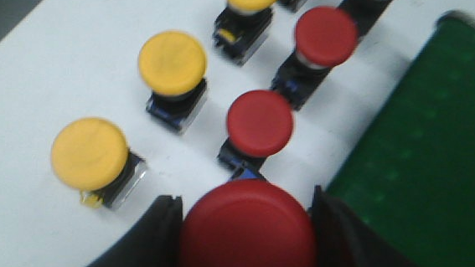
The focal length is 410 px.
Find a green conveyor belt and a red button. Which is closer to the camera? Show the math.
Green conveyor belt: at (427, 177), depth: about 23.1 cm
Red button: at (247, 242), depth: about 10.8 cm
Depths: 10.8 < 23.1
Answer: red button
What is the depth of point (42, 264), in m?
0.263
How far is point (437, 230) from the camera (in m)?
0.224
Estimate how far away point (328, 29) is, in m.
0.244
